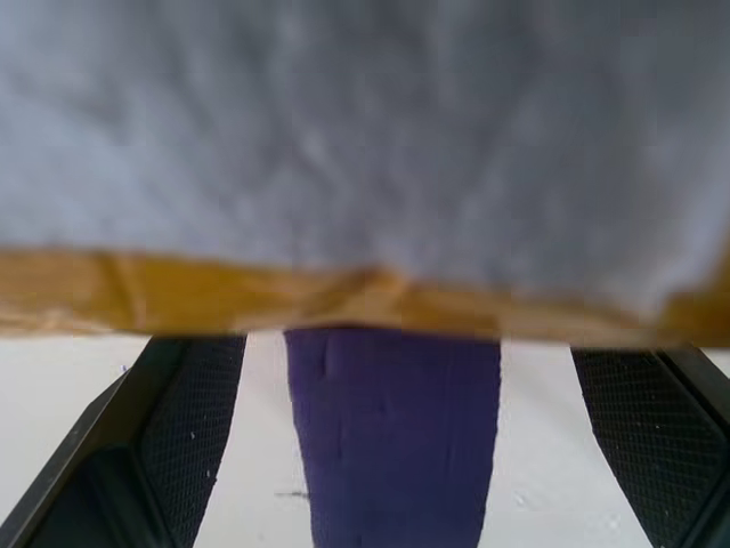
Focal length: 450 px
distance from camera to point (x=469, y=427) ... 2.7 inches.
point (x=606, y=373) distance to camera ... 3.2 inches.
3D distance between point (x=359, y=400) and point (x=606, y=373) ... 1.9 inches.
camera depth of point (x=627, y=381) ... 3.0 inches.
